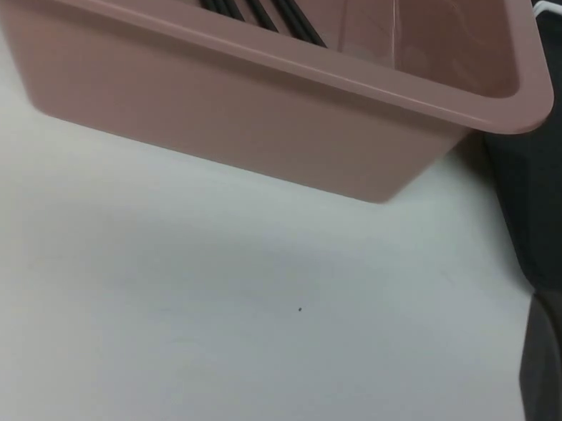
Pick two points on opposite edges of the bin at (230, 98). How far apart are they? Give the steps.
Actual size ≈ 19.8 cm
Edge pixels: (12, 57), (543, 57)
Size in pixels = 543 − 12 = 531 px
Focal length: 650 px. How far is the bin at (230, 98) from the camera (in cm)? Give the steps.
Distance = focal length × actual size ÷ size in pixels = 650 × 19.8 ÷ 531 = 24.2 cm
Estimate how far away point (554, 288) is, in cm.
28.0
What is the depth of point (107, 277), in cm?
22.4
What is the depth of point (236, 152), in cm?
26.4
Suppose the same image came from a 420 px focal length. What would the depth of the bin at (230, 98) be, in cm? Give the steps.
Distance = focal length × actual size ÷ size in pixels = 420 × 19.8 ÷ 531 = 15.7 cm
